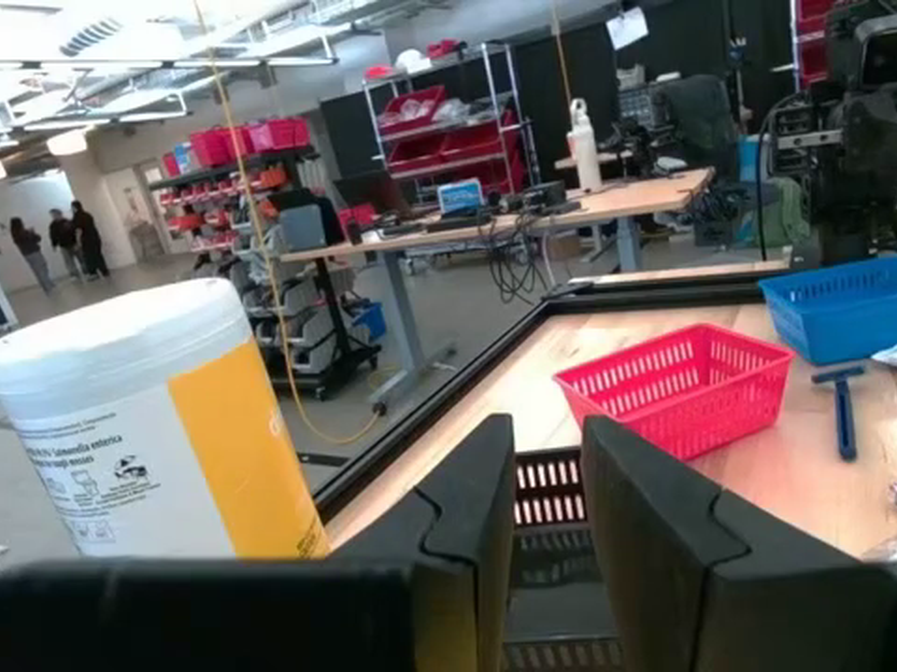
[request] Compute the x-y correction (gripper frame, no approach) needed to point the gripper at the black basket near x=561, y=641.
[reply] 0.019 meters to the right, then 0.156 meters down
[request] In gripper-forward terms, how far away is the black basket from the tips?
[reply] 0.105 meters
